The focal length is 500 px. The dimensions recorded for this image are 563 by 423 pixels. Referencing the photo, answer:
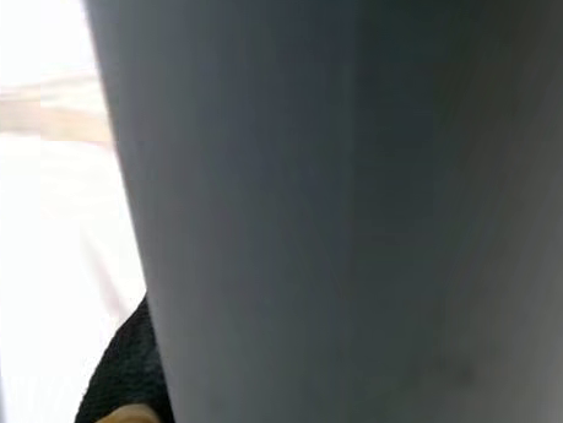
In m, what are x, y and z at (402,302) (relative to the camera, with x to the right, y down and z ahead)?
(0.012, 0.009, 0.049)

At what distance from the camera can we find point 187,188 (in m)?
0.051

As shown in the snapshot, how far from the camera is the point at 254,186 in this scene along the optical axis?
4.7 cm

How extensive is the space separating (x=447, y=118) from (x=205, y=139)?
2.2 centimetres

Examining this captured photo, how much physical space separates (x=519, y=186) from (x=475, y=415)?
0.027 metres

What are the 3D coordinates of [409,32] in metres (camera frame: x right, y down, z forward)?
(0.010, -0.015, 0.040)

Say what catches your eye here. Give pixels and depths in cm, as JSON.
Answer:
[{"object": "leg", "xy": [374, 201], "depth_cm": 4.5}]

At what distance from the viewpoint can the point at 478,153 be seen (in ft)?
0.143

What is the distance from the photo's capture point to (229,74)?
44mm

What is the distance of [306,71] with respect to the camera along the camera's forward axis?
0.042 metres

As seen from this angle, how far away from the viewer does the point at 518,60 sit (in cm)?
4.1

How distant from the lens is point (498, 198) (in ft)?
0.149

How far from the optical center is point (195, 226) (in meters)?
0.052

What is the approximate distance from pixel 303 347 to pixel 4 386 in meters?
0.209
